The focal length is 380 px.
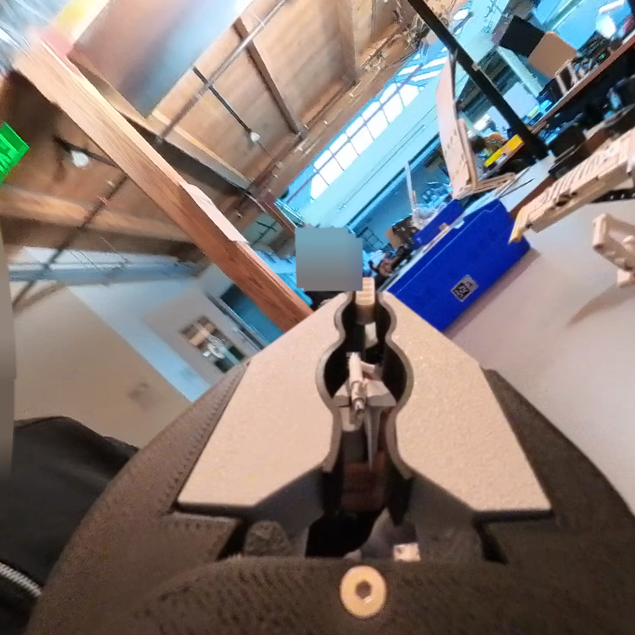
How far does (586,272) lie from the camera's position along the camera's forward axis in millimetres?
378

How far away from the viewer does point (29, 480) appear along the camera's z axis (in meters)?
0.327

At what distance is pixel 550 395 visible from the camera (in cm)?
26.9

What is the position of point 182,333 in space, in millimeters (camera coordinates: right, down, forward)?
(-1643, 226, 5176)

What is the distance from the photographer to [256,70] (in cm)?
468.3

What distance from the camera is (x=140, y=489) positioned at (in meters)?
0.070

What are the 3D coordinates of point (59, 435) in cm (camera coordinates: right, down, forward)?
(-23.3, 11.2, 39.0)

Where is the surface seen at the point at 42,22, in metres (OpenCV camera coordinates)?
(-1.172, -1.290, 1.908)

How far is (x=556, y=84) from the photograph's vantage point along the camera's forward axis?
2.678 m

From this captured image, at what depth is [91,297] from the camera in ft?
14.915

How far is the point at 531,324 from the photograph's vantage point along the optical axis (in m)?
0.386

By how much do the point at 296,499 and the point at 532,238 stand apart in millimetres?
720

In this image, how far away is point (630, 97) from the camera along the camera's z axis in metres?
0.640

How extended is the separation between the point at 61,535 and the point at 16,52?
238.8 cm
